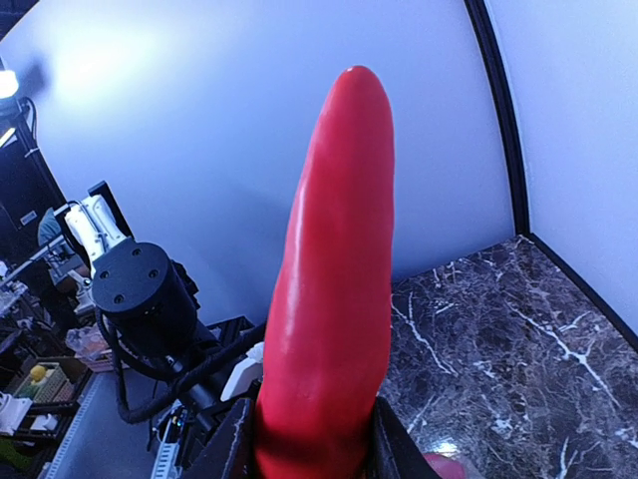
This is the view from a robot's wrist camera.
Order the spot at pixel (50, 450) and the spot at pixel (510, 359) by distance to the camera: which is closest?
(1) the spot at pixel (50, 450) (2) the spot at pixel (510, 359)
2
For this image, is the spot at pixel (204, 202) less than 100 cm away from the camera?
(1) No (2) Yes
2
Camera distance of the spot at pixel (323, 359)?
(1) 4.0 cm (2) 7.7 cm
2
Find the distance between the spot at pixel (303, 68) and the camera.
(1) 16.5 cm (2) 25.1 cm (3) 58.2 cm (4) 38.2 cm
3
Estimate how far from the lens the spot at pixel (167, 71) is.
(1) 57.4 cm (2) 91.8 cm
1
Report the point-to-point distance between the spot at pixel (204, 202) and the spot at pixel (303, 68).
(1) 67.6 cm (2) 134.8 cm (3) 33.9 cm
3
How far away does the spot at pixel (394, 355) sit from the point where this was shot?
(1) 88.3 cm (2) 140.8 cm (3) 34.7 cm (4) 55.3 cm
4
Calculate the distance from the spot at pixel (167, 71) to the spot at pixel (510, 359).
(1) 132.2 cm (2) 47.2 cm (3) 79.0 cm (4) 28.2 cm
3
